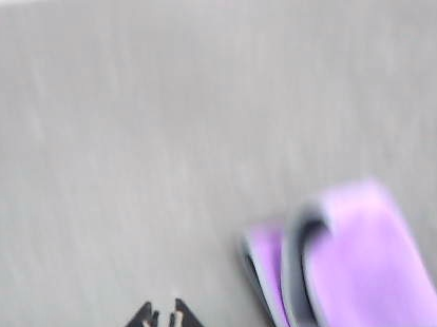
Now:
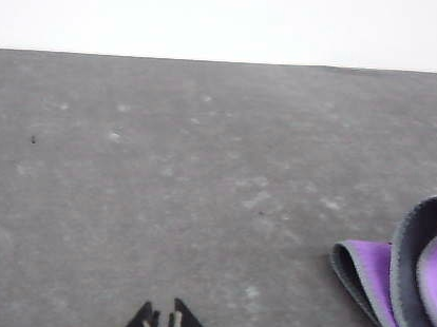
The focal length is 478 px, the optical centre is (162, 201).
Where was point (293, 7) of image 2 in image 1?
out of view
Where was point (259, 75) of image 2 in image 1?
[176, 0]
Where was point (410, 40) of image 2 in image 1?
out of view
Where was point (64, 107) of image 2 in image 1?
out of view
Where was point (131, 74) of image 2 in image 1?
[43, 29]
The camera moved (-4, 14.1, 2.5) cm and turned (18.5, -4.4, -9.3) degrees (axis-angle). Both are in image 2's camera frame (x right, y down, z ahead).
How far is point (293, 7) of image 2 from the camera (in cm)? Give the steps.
Same point in image 1: out of view, so can't triangulate
Depth by eye ~ 70.7 cm
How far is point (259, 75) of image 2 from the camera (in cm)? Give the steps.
Same point in image 1: (176, 0)
Lens distortion: small
Corrected for the turn = (176, 0) rotated by (-18.5, 4.4, 9.3) degrees = (229, 171)
Shift in y = 171 - 75 = 96 px
Pixels from centre = 171 - 201 = -30 px
Depth = (focal length * move down - pixels from centre * move ahead) / shift = (478 * 14.1 - (-30) * 2.5) / 96 = (6739.8 - (-75)) / 96 = 6814.8 / 96 = 71.0 cm
